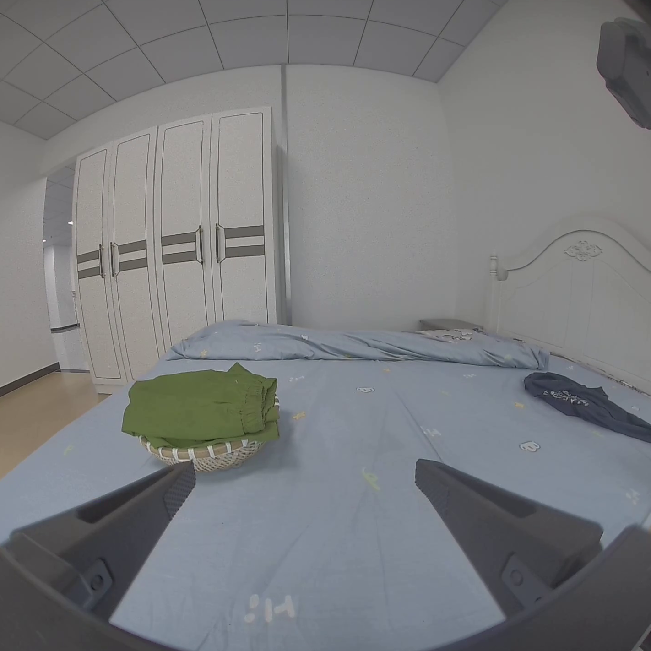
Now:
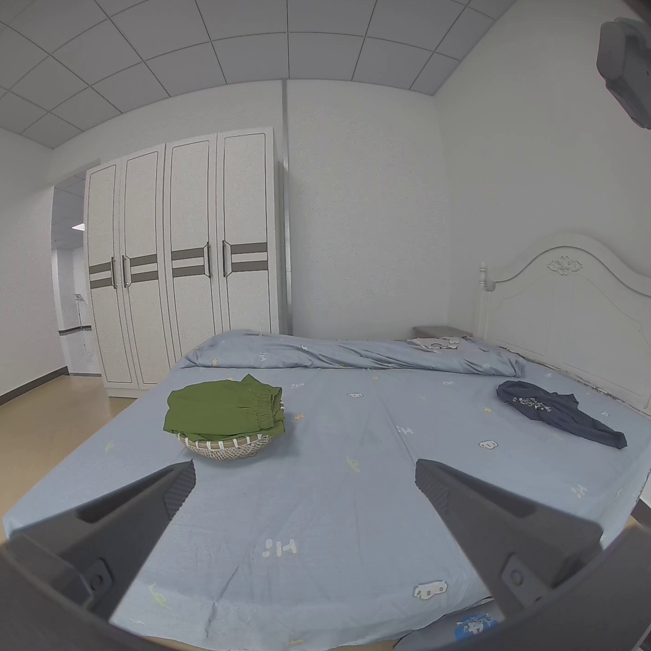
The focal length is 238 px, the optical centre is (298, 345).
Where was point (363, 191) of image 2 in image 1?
[366, 176]
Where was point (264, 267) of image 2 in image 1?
[261, 252]
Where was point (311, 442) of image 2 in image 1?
[314, 448]
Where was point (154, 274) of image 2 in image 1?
[144, 261]
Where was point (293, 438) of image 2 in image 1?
[290, 444]
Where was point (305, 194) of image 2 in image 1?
[305, 179]
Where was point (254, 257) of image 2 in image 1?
[249, 241]
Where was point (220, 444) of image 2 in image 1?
[191, 453]
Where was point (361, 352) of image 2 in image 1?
[369, 342]
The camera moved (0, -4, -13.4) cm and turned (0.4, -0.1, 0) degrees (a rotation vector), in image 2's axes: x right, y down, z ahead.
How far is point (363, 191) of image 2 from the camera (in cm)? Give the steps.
Same point in image 1: (366, 176)
Lens distortion: too large to triangulate
Estimated depth ≈ 184.9 cm
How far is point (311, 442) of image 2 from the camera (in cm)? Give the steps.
Same point in image 1: (314, 448)
Lens distortion: small
With the camera's turn undone = (314, 448) rotated by (-0.4, 0.1, 0) degrees = (314, 450)
Shift in y = 450 - 442 = 8 px, too small to triangulate
Estimated depth ≈ 56.1 cm
